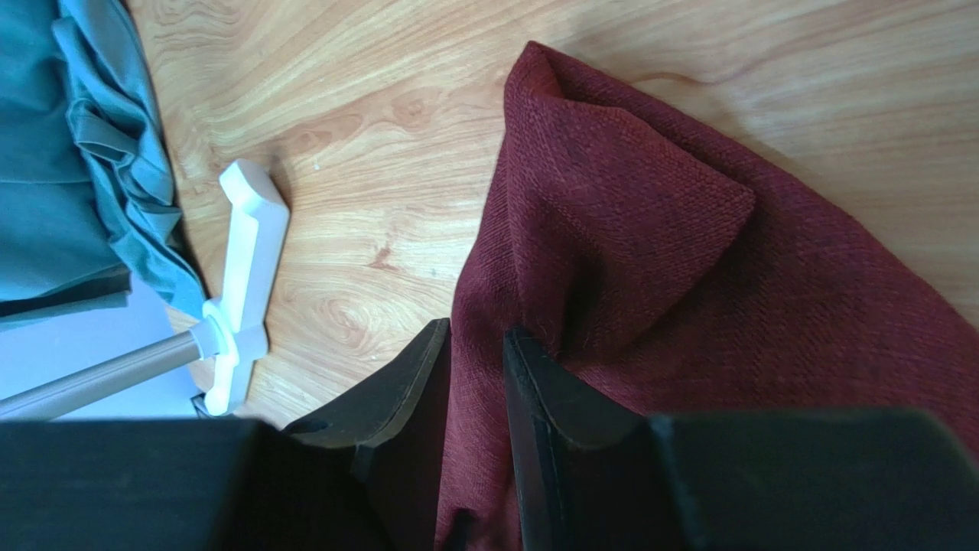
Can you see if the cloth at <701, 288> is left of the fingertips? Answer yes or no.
no

